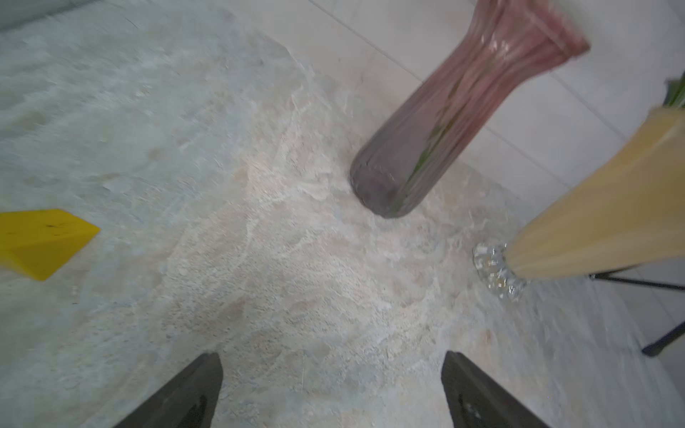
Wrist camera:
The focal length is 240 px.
Which direction, left or right, aligns the end effector with the yellow wedge block seen at <53, 238>?
A. right B. left
Answer: B
What's the tool-frame vertical offset between the gripper's line and the yellow wedge block seen at <53, 238>?
A. down 2.1 cm B. up 2.1 cm
Answer: B
Tell me the distance from the camera to the yellow wedge block seen at <53, 238>.
A. 4.2 cm B. 2.4 cm C. 7.5 cm D. 13.3 cm
Answer: D
